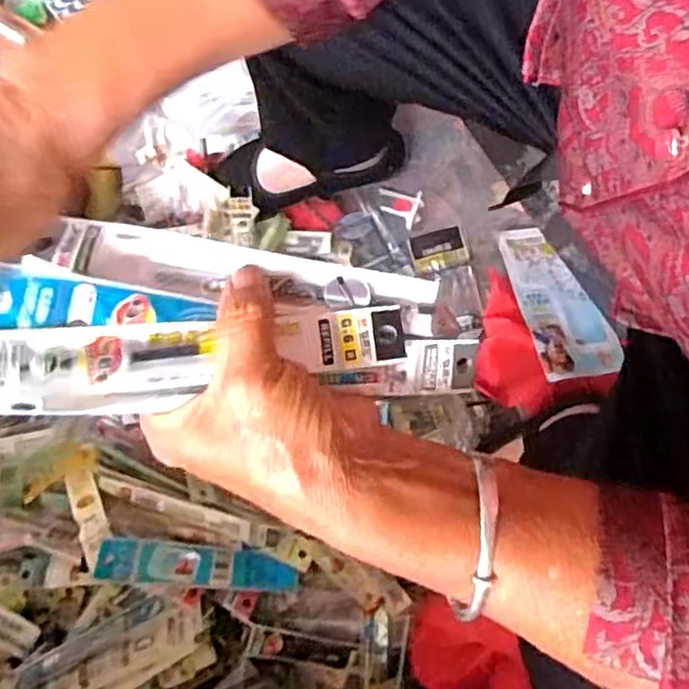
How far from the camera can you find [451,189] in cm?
73.3

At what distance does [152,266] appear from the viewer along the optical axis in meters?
0.276

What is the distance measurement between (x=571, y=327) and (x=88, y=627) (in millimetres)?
542

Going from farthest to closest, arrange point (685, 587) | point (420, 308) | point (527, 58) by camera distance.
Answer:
point (527, 58) → point (420, 308) → point (685, 587)

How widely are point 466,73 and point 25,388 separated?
0.285 metres

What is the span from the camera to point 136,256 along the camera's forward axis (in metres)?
0.275

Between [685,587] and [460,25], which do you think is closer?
[685,587]

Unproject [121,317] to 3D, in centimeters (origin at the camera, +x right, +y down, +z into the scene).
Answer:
(-8.3, -1.4, 26.0)

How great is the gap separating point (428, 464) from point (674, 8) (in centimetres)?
18.8

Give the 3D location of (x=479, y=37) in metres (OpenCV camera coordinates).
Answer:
(0.080, -0.183, 0.351)

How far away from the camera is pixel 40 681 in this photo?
67.1 centimetres

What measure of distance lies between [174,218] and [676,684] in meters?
0.654

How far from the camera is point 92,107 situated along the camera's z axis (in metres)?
0.253

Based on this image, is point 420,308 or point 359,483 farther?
point 420,308

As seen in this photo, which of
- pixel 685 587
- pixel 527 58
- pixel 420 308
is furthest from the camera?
pixel 527 58

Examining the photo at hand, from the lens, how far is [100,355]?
0.254 metres

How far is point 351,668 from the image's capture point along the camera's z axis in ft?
2.194

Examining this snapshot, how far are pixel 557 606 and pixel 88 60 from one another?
0.889 feet

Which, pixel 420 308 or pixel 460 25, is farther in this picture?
pixel 460 25

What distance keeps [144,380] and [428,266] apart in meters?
0.513

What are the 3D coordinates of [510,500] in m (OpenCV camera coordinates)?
(0.067, 0.058, 0.265)

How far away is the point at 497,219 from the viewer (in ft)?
2.385

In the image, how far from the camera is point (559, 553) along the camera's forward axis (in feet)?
0.814
